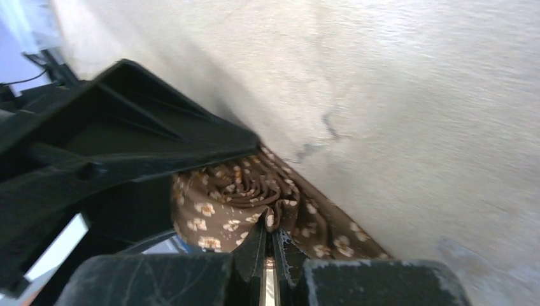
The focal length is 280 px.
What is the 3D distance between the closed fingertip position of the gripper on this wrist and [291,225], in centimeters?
1.3

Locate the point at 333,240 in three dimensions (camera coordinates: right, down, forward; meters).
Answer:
(0.029, 0.041, 0.136)

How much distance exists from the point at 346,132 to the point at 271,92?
0.043m

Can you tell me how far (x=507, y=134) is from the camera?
2.95 inches

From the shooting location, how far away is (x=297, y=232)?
0.141 m

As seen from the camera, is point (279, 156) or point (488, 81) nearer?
point (488, 81)

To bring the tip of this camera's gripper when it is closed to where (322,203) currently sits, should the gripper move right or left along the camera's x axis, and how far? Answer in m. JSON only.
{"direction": "right", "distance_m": 0.026}

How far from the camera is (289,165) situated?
0.492ft

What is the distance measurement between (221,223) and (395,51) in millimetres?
108

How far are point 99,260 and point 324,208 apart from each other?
0.381 ft

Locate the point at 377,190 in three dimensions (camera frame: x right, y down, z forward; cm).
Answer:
(4.3, 1.4, 11.6)

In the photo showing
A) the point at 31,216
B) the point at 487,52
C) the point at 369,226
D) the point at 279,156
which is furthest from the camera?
the point at 279,156

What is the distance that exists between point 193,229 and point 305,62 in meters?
0.100

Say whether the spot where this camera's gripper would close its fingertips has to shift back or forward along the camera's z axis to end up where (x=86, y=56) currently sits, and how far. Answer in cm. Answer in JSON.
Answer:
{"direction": "forward", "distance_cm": 19.4}

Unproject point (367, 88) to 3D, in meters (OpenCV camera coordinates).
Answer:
(0.033, -0.024, 0.098)

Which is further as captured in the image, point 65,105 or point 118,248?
point 118,248

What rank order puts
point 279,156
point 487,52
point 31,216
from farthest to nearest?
point 279,156 → point 31,216 → point 487,52

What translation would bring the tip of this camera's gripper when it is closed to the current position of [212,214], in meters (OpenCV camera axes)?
(-0.029, -0.007, -0.006)

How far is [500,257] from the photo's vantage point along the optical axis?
0.300ft

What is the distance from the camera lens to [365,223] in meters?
0.129

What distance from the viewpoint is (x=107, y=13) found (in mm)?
231

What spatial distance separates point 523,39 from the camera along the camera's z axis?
0.212ft

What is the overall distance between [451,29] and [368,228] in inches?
3.47

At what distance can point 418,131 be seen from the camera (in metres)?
0.092

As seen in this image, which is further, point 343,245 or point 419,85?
point 343,245

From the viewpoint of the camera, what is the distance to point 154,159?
0.121 m

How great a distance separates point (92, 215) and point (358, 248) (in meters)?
0.150
